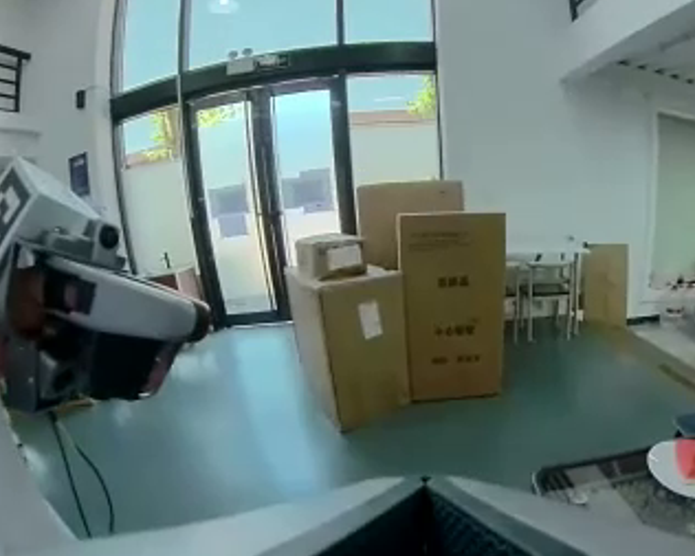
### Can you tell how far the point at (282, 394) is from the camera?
2.15 m

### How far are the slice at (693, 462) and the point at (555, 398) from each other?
1.53 m

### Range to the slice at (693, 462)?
0.30 m

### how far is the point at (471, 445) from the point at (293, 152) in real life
3.09 m

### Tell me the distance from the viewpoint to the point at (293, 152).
3.38 m

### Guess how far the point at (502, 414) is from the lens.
1.57 m

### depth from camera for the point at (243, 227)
3.55 m

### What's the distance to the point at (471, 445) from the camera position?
1.38 m

